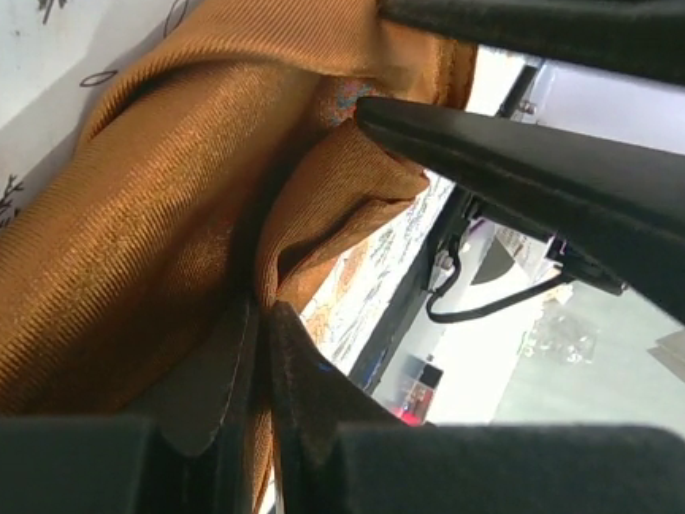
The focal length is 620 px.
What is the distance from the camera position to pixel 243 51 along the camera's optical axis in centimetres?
9.1

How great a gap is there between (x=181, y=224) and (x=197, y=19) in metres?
0.03

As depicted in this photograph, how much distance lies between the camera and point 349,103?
137 mm

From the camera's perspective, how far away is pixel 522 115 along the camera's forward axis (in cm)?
54.5

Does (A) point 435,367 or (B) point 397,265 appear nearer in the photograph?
(B) point 397,265

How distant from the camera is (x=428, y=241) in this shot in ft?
1.42

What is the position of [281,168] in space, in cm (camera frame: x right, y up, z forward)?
(-1.3, 1.9, 13.0)

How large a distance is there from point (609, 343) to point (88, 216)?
2.99 metres

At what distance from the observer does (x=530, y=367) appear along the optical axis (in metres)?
2.81

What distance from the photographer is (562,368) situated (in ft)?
9.16

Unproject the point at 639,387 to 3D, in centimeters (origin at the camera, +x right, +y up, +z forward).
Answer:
(122.4, -54.0, 274.5)

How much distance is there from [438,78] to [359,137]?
0.03 metres

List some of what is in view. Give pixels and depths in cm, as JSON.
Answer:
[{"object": "napkin", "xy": [138, 214], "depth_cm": 8.4}]

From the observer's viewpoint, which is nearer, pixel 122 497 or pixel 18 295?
pixel 122 497

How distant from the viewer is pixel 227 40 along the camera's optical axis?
0.09 meters

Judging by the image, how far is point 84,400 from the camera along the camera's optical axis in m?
0.10

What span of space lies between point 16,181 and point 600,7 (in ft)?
0.27

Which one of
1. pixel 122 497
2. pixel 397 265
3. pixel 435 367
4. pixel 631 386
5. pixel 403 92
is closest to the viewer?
pixel 122 497
